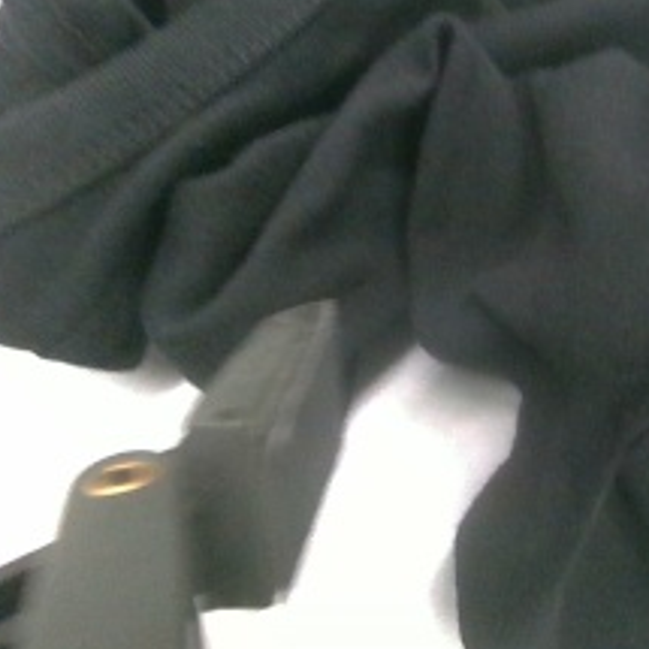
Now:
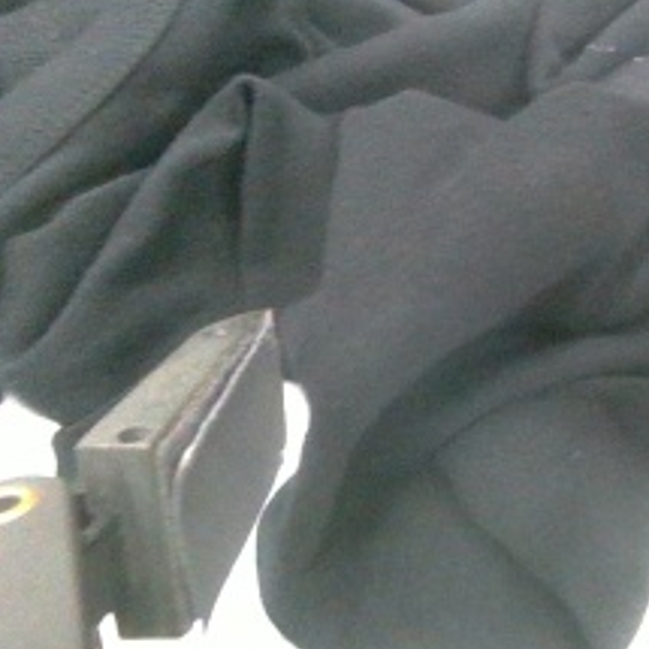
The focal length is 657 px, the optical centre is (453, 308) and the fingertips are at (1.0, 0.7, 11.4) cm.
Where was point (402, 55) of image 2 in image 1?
[582, 21]
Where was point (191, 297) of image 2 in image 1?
[357, 267]
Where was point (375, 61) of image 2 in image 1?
[555, 23]
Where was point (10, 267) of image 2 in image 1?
[183, 214]
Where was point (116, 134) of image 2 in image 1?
[298, 73]
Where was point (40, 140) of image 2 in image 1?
[221, 71]
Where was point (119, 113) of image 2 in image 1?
[304, 49]
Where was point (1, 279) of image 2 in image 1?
[171, 227]
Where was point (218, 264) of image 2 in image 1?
[382, 232]
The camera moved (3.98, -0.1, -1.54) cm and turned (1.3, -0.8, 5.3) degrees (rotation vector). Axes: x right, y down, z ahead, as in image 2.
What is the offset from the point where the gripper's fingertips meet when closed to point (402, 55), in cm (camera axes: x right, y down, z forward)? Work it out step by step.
Match in image 1: (582, 21)
Lens distortion: small
Corrected for the turn = (582, 21) rotated by (-1.3, 0.8, -5.3) degrees = (564, 27)
Disparity in x = 564 − 402 = 162 px
Pixels from centre = 564 − 453 = 111 px
Depth = (focal length × move right − pixels from centre × move ahead) ÷ disparity = (657 × 3.98 − 111 × (-1.54)) ÷ 162 = (2614.86 − (-170.94)) ÷ 162 = 2785.8 ÷ 162 = 17.2 cm
Right of the camera = (x − centre x) × depth ÷ focal length = (402 − 453) × 17.2 ÷ 657 = -1.3 cm
Down from the camera = (y − centre y) × depth ÷ focal length = (55 − 308) × 17.2 ÷ 657 = -6.6 cm
From the fingertips = (right, down, depth) − fingertips = (-1.3, -6.6, 17.2) − (1.0, 0.7, 11.4) = (-2.3, -7.3, 5.8) cm
If I closed now, would that point be between the fingertips? no
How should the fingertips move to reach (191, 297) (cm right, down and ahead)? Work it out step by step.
Match in image 1: (357, 267)
Lens distortion: small
Corrected for the turn = (357, 267) rotated by (-1.3, 0.8, -5.3) degrees = (364, 291)
Disparity in x = 364 − 191 = 173 px
Pixels from centre = 364 − 453 = -89 px
Depth = (focal length × move right − pixels from centre × move ahead) ÷ disparity = (657 × 3.98 − (-89) × (-1.54)) ÷ 173 = (2614.86 − 137.06) ÷ 173 = 2477.8 ÷ 173 = 14.3 cm
Right of the camera = (x − centre x) × depth ÷ focal length = (191 − 453) × 14.3 ÷ 657 = -5.7 cm
Down from the camera = (y − centre y) × depth ÷ focal length = (297 − 308) × 14.3 ÷ 657 = -0.2 cm
From the fingertips = (right, down, depth) − fingertips = (-5.7, -0.2, 14.3) − (1.0, 0.7, 11.4) = (-6.7, -0.9, 2.9) cm
If I closed now, would that point be between the fingertips? no
